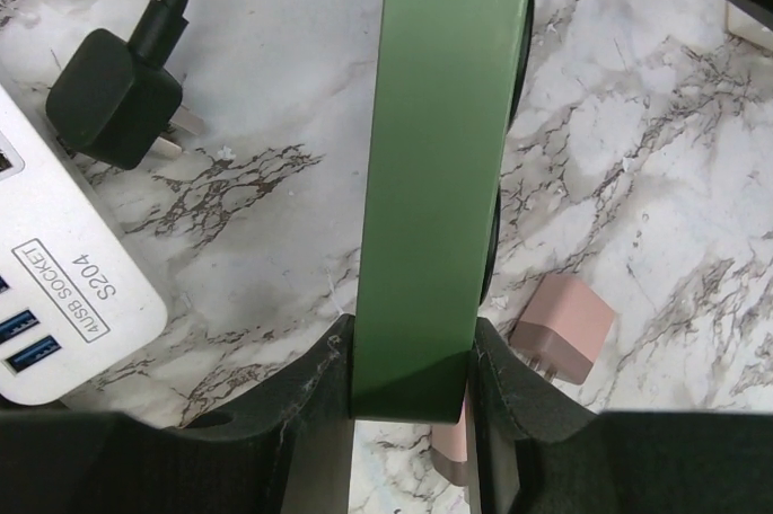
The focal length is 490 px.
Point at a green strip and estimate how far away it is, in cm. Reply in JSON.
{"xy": [450, 41], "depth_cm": 10.3}
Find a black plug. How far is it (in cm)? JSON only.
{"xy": [114, 97], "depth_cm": 14.7}
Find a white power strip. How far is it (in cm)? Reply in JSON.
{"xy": [61, 306], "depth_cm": 14.5}
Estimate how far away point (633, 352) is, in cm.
30.9
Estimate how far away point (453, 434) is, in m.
0.24
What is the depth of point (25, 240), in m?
0.14
